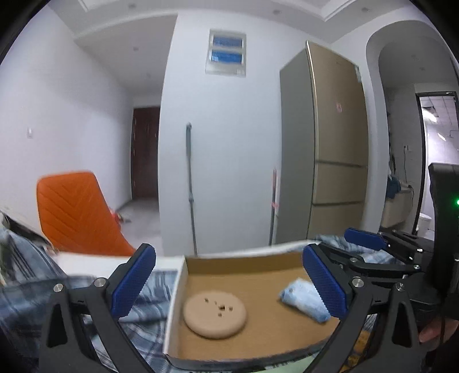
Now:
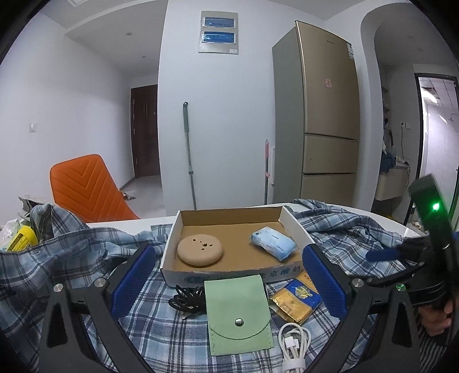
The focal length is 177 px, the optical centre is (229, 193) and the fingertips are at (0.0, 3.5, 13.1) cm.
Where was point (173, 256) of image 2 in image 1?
[178, 323]
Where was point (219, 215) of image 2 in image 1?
[238, 263]
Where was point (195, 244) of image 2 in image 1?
[208, 306]
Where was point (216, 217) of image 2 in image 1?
[233, 266]
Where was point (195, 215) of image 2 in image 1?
[204, 263]
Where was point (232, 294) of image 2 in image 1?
out of view
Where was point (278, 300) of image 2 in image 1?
out of view
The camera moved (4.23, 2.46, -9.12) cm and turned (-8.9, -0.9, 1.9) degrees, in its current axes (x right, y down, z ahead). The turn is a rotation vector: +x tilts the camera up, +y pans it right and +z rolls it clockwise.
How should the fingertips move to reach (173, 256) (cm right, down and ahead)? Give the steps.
Match in image 1: (178, 323)
Lens distortion: too large to triangulate
Depth by eye ≈ 28.0 cm
Right of the camera ≈ -9.6 cm
Down from the camera ≈ 10.9 cm
Offset = (right, down, depth) - fingertips = (-9.6, 10.9, 28.0) - (0.0, 3.5, 13.1) = (-9.6, 7.4, 14.9) cm
Between the fingers? no
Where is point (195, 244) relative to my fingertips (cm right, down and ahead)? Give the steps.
Match in image 1: (208, 306)
Lens distortion: too large to triangulate
Depth by eye ≈ 30.6 cm
Right of the camera ≈ -6.1 cm
Down from the camera ≈ 9.2 cm
Offset = (right, down, depth) - fingertips = (-6.1, 9.2, 30.6) - (0.0, 3.5, 13.1) = (-6.1, 5.7, 17.5) cm
Between the fingers? no
